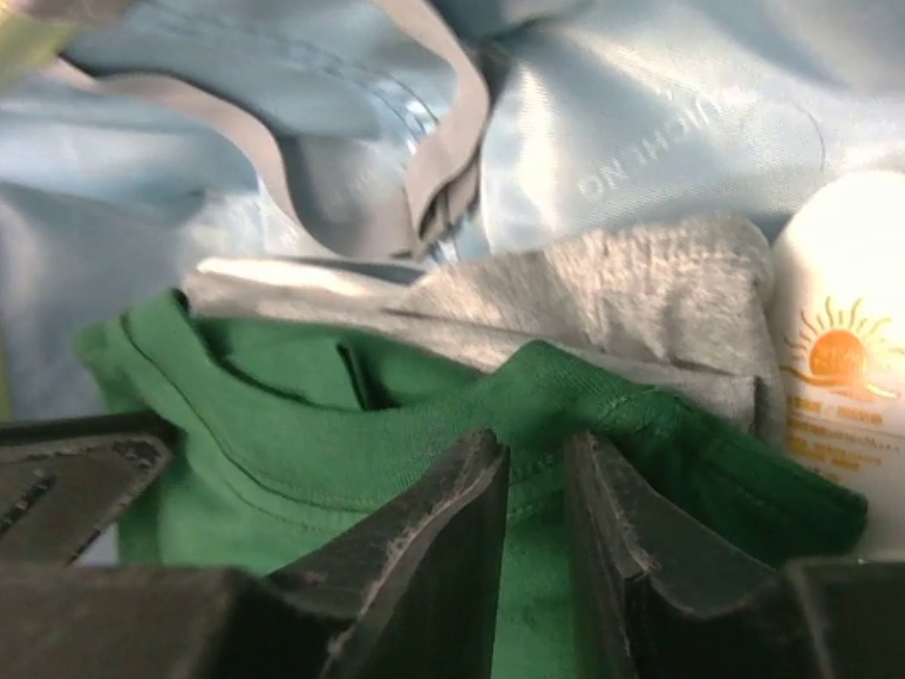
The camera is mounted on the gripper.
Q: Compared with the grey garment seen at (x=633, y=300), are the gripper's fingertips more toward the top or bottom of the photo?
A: bottom
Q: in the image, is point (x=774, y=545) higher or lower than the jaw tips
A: lower
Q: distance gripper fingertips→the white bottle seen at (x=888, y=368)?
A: 2.7 inches
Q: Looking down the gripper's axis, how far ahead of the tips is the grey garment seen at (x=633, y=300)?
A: 1.2 inches
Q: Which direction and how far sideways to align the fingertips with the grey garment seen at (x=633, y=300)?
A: right 0.8 inches
